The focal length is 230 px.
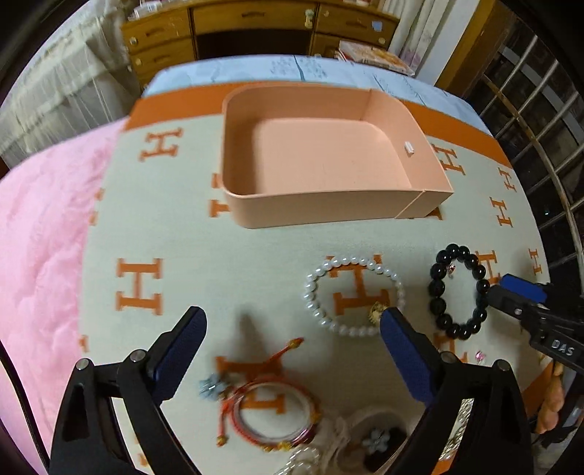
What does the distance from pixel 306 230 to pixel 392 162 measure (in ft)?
0.411

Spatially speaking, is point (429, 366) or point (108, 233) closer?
point (429, 366)

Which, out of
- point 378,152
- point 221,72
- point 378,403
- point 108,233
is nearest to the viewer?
point 378,403

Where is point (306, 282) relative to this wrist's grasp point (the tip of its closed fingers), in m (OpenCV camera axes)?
(0.012, -0.010, 0.031)

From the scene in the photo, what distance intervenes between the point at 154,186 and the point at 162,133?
7.6 centimetres

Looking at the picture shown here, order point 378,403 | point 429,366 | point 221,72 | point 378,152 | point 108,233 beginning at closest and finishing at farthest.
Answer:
1. point 429,366
2. point 378,403
3. point 108,233
4. point 378,152
5. point 221,72

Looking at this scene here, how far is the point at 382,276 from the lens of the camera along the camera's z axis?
0.551 feet

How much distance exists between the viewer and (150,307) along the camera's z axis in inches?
5.64

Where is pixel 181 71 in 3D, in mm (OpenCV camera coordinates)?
(-179, -289, 250)

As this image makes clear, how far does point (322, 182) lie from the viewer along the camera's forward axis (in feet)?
0.618

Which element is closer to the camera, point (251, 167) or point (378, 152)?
point (251, 167)

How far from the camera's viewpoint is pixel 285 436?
122 mm

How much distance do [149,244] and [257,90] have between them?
0.544 ft

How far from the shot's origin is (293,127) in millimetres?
208

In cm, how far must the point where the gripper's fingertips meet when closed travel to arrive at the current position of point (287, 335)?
3.2

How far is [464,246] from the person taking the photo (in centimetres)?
17.5

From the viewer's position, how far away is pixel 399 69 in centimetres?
52.2

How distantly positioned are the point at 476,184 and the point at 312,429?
0.339m

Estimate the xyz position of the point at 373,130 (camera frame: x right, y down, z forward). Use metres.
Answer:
(0.094, -0.134, 0.219)

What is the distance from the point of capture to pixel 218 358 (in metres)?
0.138

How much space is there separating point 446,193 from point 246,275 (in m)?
0.171

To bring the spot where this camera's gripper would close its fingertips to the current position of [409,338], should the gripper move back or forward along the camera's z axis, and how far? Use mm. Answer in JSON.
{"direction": "back", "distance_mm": 52}

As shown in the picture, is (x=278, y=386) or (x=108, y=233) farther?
(x=108, y=233)

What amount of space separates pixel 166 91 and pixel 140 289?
27.2cm

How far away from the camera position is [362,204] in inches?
5.96

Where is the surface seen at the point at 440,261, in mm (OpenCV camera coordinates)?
(136, 12, 171)

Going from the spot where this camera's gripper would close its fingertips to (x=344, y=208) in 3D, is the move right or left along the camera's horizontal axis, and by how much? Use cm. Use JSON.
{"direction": "right", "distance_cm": 3.8}
